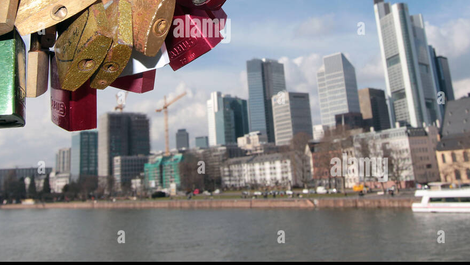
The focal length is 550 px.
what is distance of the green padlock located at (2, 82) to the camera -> Around 20.8 cm
